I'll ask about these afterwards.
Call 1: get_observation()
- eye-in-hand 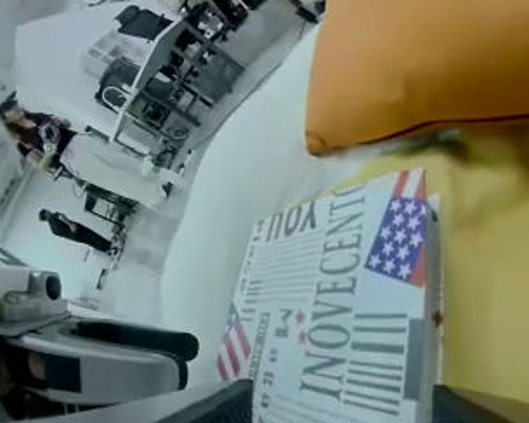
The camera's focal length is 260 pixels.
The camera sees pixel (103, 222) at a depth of 5.47 m.
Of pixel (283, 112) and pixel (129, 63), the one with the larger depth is pixel (129, 63).
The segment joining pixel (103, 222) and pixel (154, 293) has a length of 4.14 m.
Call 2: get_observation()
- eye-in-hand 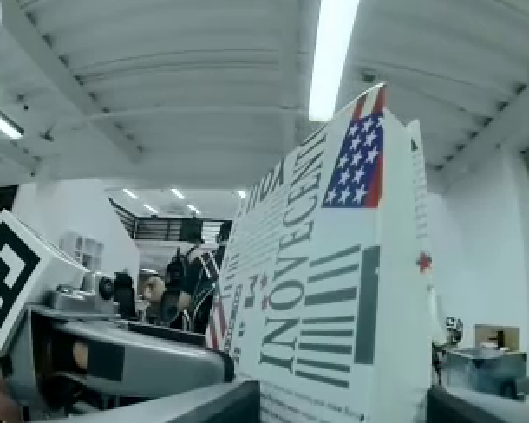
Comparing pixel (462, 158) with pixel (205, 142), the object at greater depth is pixel (205, 142).
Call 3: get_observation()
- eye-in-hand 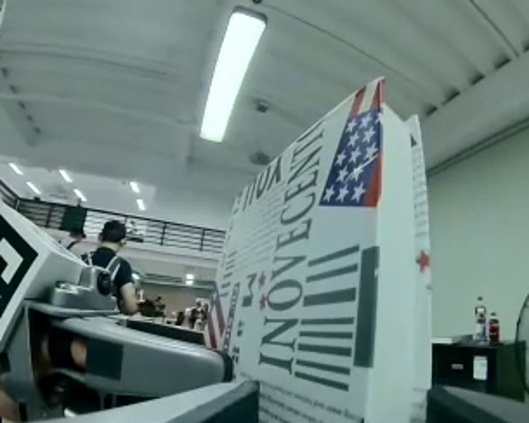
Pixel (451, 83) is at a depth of 1.54 m.
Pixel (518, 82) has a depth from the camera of 1.14 m.
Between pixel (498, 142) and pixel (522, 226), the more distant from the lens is pixel (498, 142).
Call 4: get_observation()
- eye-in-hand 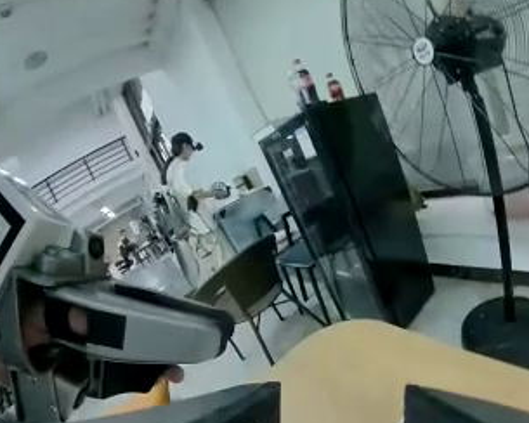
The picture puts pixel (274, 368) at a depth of 0.62 m.
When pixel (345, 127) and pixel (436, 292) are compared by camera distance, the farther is pixel (436, 292).
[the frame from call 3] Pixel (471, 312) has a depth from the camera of 1.35 m.
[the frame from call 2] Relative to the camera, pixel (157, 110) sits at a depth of 2.38 m.
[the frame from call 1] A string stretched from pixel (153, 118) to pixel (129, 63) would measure 0.75 m.
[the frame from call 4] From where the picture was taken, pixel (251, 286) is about 1.13 m away.
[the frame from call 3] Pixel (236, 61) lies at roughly 1.45 m from the camera.
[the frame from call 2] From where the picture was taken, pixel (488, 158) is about 1.87 m away.
